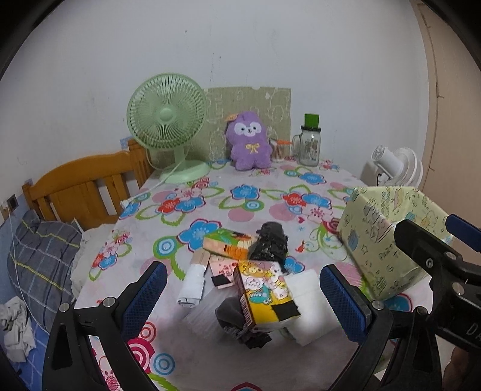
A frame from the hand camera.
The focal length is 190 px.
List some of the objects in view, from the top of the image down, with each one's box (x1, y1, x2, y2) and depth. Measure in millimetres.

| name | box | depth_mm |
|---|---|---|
| green electric fan | [127, 73, 210, 183] | 378 |
| purple plush toy | [226, 111, 272, 171] | 566 |
| glass mason jar | [292, 125, 321, 166] | 586 |
| yellow cartoon box | [338, 186, 452, 300] | 217 |
| black plastic bag | [248, 221, 288, 273] | 254 |
| yellow cartoon box | [234, 260, 300, 332] | 151 |

